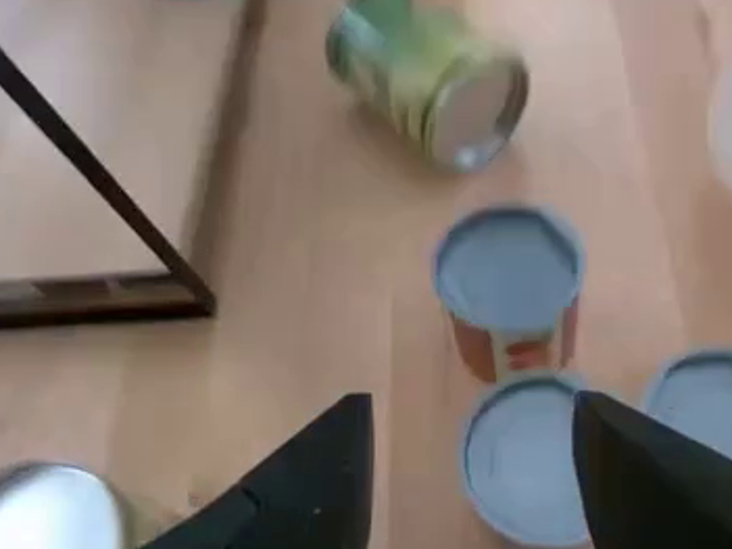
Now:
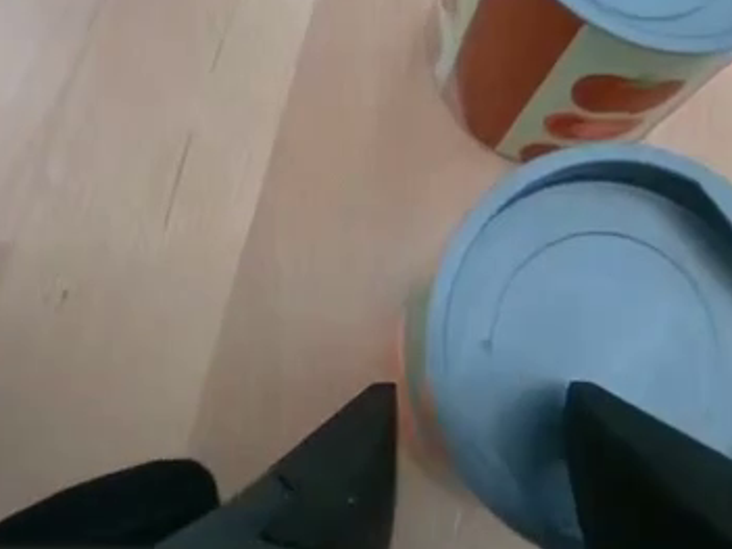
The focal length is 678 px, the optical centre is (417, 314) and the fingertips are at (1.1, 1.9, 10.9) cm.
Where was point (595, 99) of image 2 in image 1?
[518, 352]
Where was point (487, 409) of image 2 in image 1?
[503, 505]
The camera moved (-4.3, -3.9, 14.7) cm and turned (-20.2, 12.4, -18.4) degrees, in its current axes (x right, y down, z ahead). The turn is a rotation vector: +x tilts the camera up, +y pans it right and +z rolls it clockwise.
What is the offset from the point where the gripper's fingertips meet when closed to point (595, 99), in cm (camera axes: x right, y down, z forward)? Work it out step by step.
In image 1: (518, 352)
Lens distortion: small
With the camera's turn undone = (518, 352) rotated by (20.2, -12.4, 18.4) degrees = (394, 118)
Disparity in x = 394 - 595 = -201 px
Pixels from centre = 394 - 417 = -23 px
Depth = (focal length × move right - pixels from centre × move ahead) / disparity = (678 × (-4.3) - (-23) × 14.7) / (-201) = (-2915.4 - (-338.1)) / (-201) = -2577.3 / (-201) = 12.8 cm
Right of the camera = (x - centre x) × depth / focal length = (595 - 417) × 12.8 / 678 = 3.4 cm
Down from the camera = (y - centre y) × depth / focal length = (99 - 314) × 12.8 / 678 = -4.1 cm
From the fingertips = (right, down, depth) - fingertips = (3.4, -4.1, 12.8) - (1.1, 1.9, 10.9) = (2.3, -6.0, 1.9) cm
Between the fingers? no
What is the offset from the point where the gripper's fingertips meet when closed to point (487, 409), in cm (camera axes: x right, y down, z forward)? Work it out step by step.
In image 1: (503, 505)
Lens distortion: small
With the camera's turn undone = (503, 505) rotated by (20.2, -12.4, 18.4) degrees = (331, 258)
Disparity in x = 331 - 487 = -156 px
Pixels from centre = 331 - 417 = -86 px
Depth = (focal length × move right - pixels from centre × move ahead) / disparity = (678 × (-4.3) - (-86) × 14.7) / (-156) = (-2915.4 - (-1264.2)) / (-156) = -1651.2 / (-156) = 10.6 cm
Right of the camera = (x - centre x) × depth / focal length = (487 - 417) × 10.6 / 678 = 1.1 cm
Down from the camera = (y - centre y) × depth / focal length = (409 - 314) × 10.6 / 678 = 1.5 cm
From the fingertips = (right, down, depth) - fingertips = (1.1, 1.5, 10.6) - (1.1, 1.9, 10.9) = (0.0, -0.4, -0.3) cm
Between the fingers? yes
